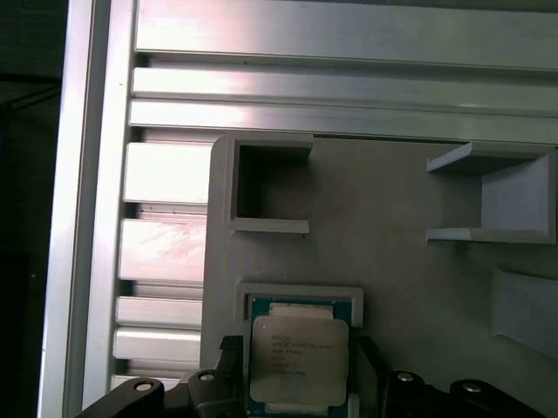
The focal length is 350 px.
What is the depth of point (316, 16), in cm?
18.1
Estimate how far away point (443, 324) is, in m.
0.167
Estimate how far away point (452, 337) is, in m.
0.167
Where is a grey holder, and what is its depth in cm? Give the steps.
Location: (516, 174)
Endpoints: (490, 241), (492, 144)
Span in the image = √((492 - 490)² + (241 - 144)²) = 97 px
Real span ≈ 3.8 cm
Depth = focal length × real span / span in the image = 350 × 3.8 / 97 = 13.7 cm
